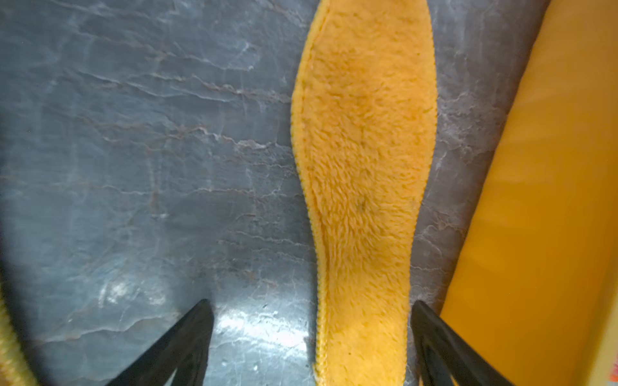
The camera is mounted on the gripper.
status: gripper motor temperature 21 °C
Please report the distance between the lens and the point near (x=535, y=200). 10.2 centimetres
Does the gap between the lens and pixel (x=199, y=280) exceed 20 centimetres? nope
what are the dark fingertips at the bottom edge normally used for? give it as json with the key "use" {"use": "gripping and picking up objects"}
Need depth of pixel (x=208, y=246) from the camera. 9.4 centimetres
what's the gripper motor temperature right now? the gripper motor is at 21 °c.
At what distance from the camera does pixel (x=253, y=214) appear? 9.8 centimetres
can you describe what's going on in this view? a long, fuzzy piece shaped a bit like an insole lies on a shiny dark surface, with two dark, blurry gripper tips near the bottom edge. there's a smooth yellow-orange object along the right side and a bit of something yellowish at the lower left.
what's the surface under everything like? dark grey, smooth and a bit shiny
